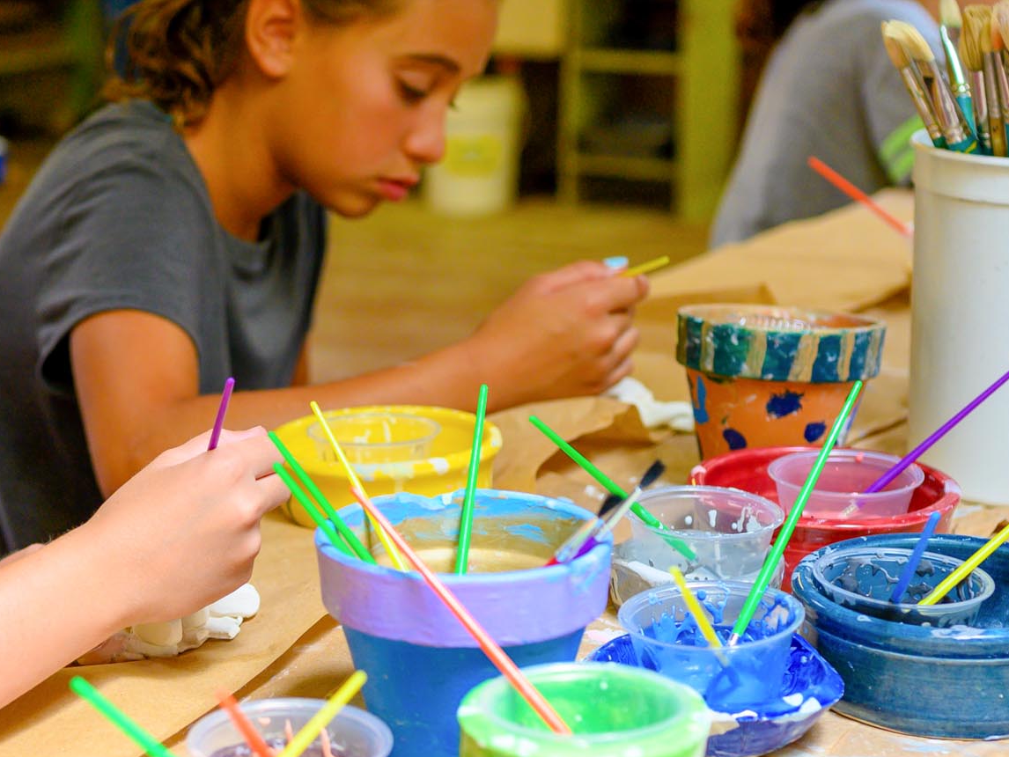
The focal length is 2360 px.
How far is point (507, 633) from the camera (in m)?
0.870
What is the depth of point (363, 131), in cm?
150.7
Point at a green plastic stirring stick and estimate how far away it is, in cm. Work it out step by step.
Position in the image: (795, 513)
Endpoints: (730, 643), (862, 379)
Apparent size = sqrt((862 - 730)**2 + (643 - 379)**2) = 295 px
Actual size ~ 11.7 cm
Depth = focal length * actual size / apparent size = 2360 * 11.7 / 295 = 93.6 cm
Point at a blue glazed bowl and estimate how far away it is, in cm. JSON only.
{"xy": [961, 659], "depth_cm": 91.9}
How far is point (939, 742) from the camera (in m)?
0.927
